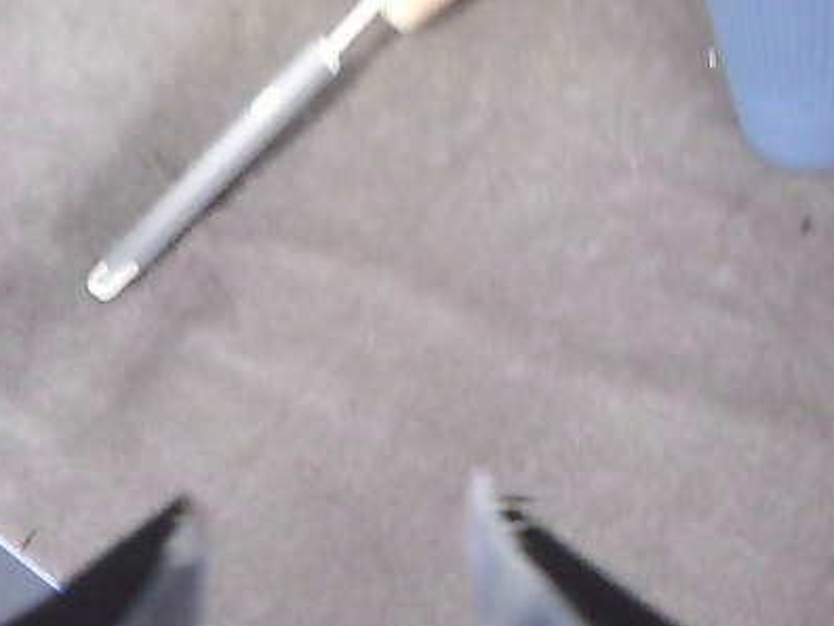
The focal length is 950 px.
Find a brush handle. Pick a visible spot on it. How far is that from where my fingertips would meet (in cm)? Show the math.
Where the fingertips would meet: pixel (342, 517), depth ≈ 13.4 cm
Brush handle: pixel (314, 68), depth ≈ 46.0 cm
Ahead = object depth - fingertip depth = 46.0 - 13.4 = 32.6 cm
Right of the fingertips ≈ -1.4 cm
Down from the fingertips ≈ -15.5 cm
Straight-line distance = √(ahead² + right² + down²) = √(32.6² + (-1.4)² + (-15.5)²) = 36.1 cm
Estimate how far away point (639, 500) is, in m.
0.318
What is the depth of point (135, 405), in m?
0.417
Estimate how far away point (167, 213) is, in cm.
45.9
